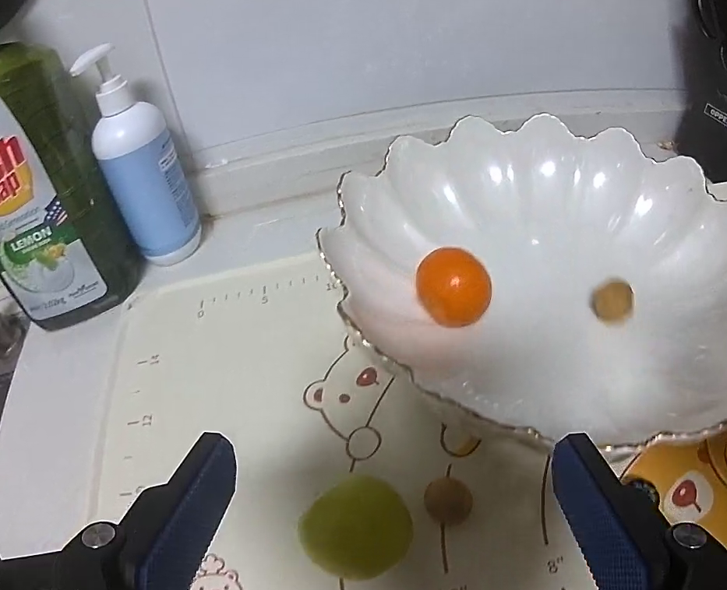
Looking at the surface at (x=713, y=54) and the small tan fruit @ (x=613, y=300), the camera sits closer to the small tan fruit @ (x=613, y=300).
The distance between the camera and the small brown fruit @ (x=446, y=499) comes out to 20.1 centimeters.
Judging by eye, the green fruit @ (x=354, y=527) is 17.3 centimeters from the camera.
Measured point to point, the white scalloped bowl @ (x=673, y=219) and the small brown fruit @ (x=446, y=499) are 26.1 centimeters apart.
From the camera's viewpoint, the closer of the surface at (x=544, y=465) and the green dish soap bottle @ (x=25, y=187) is the surface at (x=544, y=465).
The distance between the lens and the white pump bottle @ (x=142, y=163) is 31.3 centimeters.
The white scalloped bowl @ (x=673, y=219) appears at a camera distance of 29.7 centimeters.
